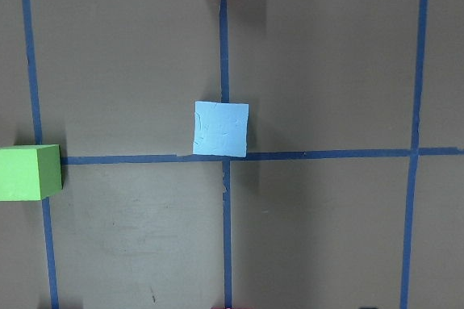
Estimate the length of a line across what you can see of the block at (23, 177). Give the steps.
True size ≈ 6.3 cm
Edges: (21, 145), (25, 200)
Apparent size = √((25 − 21)² + (200 − 145)²) = 55 px
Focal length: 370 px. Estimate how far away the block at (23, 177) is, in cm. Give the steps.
Depth = focal length × true size / apparent size = 370 × 6.3 / 55 = 42.4 cm
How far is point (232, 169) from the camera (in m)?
0.487
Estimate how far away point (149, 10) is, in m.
0.456
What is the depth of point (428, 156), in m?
0.480
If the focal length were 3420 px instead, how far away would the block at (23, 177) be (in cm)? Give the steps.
Depth = focal length × true size / apparent size = 3420 × 6.3 / 55 = 391.7 cm
